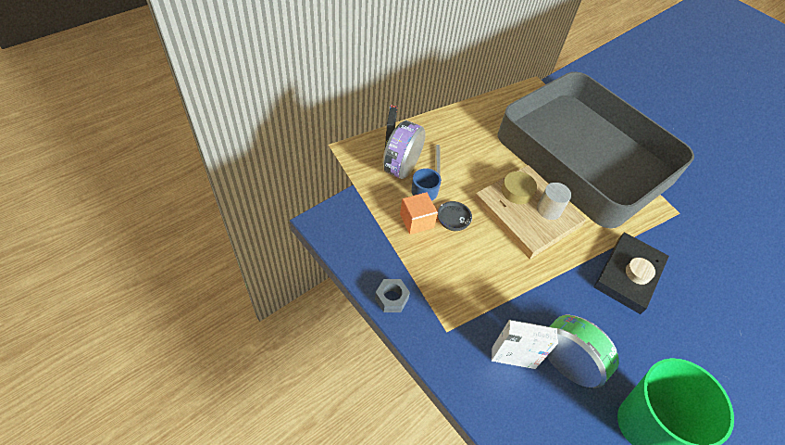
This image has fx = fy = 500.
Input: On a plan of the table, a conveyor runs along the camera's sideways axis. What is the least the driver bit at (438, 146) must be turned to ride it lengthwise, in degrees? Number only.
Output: 87
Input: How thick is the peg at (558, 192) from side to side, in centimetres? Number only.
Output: 3.7
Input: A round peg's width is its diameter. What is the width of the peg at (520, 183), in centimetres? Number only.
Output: 4.9
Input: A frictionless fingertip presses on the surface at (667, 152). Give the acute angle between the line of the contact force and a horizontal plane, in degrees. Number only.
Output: 0
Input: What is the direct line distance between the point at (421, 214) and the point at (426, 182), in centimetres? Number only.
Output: 9.9
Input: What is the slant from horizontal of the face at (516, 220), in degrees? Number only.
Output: 0
